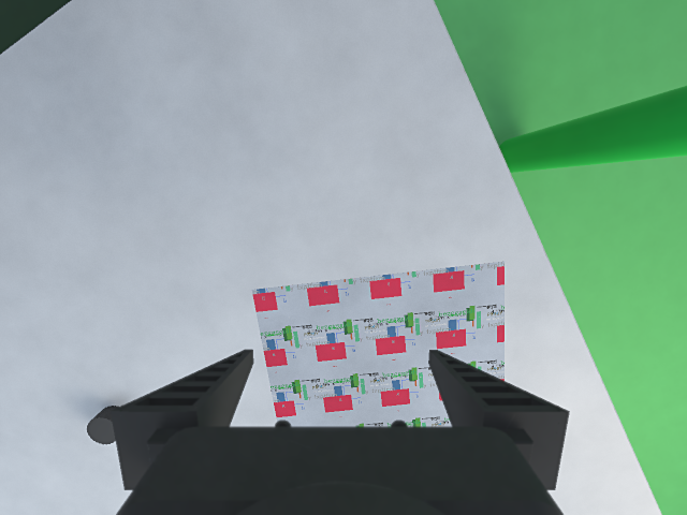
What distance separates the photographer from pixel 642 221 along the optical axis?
86.2 centimetres

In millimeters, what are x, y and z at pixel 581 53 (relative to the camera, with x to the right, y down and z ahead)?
(604, -519, 766)

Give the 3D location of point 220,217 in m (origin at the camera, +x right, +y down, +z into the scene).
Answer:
(-0.097, -0.032, 0.238)

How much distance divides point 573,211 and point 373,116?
2.931 feet

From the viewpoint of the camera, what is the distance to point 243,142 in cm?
22.6

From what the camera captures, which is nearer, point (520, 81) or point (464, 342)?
point (464, 342)

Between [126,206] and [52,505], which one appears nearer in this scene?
[126,206]

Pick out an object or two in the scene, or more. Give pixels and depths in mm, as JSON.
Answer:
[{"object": "cap", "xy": [102, 427], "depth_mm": 263}]

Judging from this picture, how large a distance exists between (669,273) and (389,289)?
3.711ft

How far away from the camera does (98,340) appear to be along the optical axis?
262 mm

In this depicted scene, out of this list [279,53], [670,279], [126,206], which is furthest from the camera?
[670,279]

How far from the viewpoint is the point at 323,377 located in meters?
0.27

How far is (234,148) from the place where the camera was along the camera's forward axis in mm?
227

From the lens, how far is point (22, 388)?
272mm

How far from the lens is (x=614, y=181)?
2.747 feet

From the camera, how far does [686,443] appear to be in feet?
3.38

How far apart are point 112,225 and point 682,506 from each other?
74.44 inches

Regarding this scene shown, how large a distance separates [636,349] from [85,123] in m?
1.39
